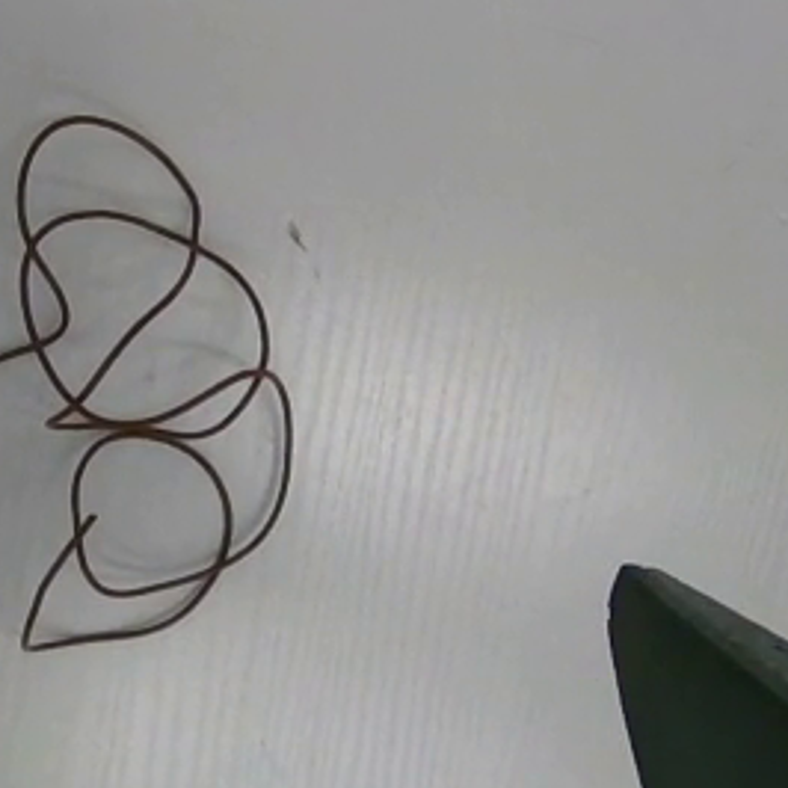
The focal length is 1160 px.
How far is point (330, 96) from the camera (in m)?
0.287
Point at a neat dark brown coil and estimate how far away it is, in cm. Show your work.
Pixel: (244, 383)
Edges: (55, 122), (180, 616)
Size in pixels = √((180 − 55)² + (616 − 122)²) = 510 px
True size ≈ 12.8 cm
Distance = focal length × true size / size in pixels = 1160 × 12.8 / 510 = 29.1 cm
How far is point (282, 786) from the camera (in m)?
0.316
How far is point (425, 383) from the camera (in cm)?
30.3
